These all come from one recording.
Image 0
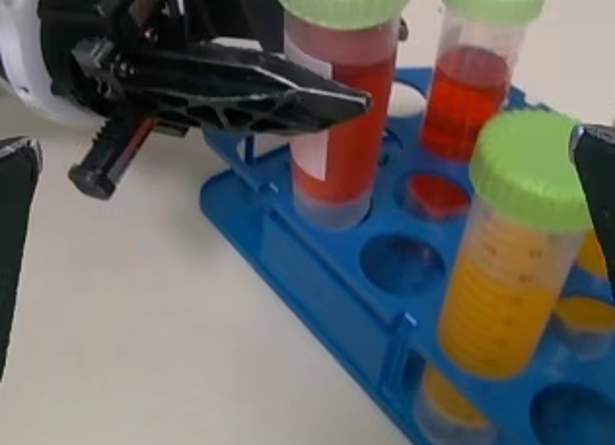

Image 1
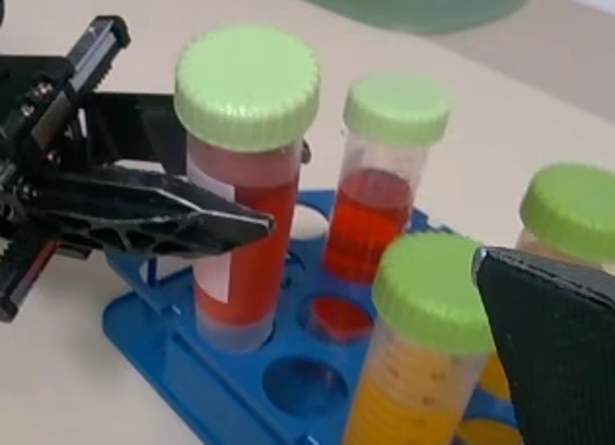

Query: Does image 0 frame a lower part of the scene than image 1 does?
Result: yes
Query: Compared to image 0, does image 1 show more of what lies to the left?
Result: no
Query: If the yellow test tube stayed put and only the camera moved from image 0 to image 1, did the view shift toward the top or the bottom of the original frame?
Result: the top
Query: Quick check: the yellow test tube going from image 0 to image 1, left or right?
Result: left
